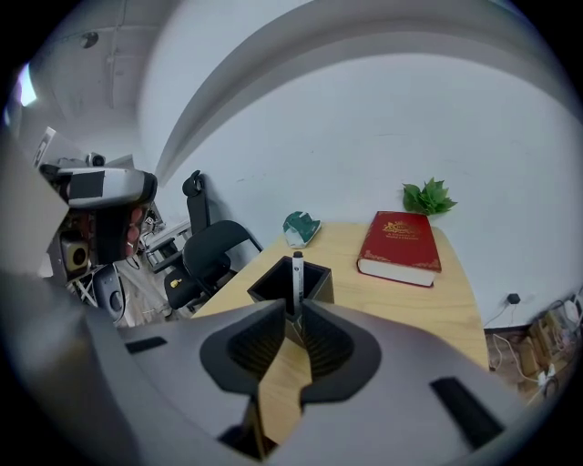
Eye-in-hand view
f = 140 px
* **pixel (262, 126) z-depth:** 52.2 cm
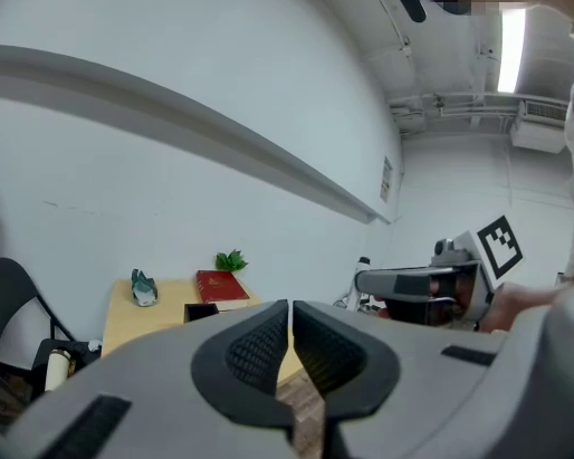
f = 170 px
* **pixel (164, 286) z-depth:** 63.3 cm
